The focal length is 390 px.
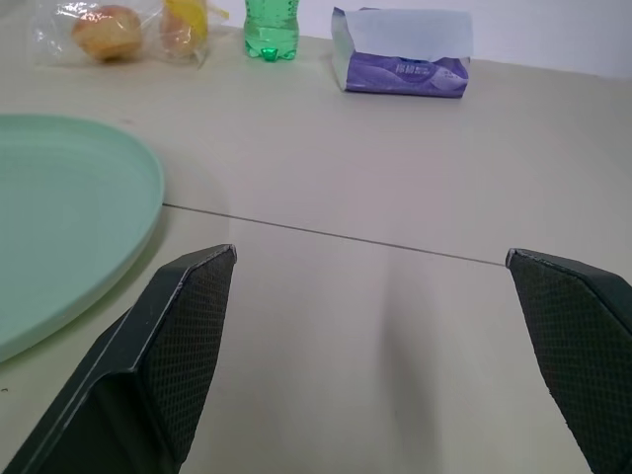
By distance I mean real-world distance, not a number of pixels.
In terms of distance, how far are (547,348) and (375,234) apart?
0.478 ft

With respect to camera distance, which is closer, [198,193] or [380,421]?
[380,421]

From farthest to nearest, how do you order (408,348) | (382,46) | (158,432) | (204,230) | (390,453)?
(382,46) > (204,230) > (408,348) > (390,453) > (158,432)

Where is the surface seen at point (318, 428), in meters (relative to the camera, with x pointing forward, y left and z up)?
(0.136, -0.003, -0.067)

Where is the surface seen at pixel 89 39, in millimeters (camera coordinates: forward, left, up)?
(376, 217, 193)

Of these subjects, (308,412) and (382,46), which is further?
(382,46)

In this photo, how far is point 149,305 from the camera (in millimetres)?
66

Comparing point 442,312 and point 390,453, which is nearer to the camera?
point 390,453

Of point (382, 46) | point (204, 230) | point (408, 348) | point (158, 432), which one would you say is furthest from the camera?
point (382, 46)

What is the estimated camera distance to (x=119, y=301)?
0.549 ft

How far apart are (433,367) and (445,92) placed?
351 mm

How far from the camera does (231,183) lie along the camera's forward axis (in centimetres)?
25.0

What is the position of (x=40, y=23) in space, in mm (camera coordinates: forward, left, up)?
(380, 266, 211)

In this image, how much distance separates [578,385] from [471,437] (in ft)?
0.261

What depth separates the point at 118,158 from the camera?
0.245 metres

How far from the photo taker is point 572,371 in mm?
75

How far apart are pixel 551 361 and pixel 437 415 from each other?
0.244ft

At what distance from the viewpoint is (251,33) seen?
0.444 metres

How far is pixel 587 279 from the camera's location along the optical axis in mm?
73

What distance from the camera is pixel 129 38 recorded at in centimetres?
39.5

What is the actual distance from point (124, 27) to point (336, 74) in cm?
22.9

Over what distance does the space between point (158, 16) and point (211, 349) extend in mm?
442

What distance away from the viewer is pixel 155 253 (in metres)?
0.194
